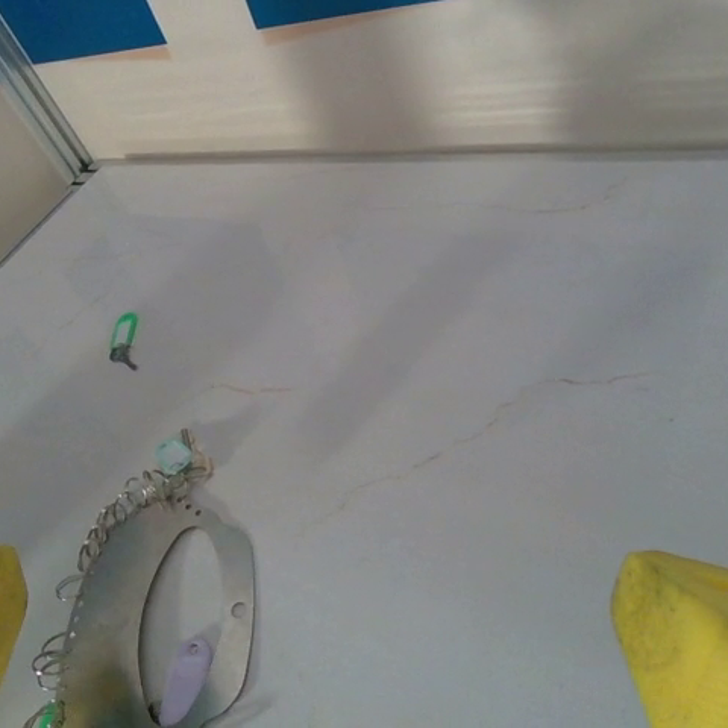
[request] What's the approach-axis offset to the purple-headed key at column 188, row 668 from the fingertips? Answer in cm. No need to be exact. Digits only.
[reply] 15
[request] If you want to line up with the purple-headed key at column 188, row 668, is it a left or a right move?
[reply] left
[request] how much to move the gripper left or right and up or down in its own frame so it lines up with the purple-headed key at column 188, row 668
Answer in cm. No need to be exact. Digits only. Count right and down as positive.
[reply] (-7, 23)
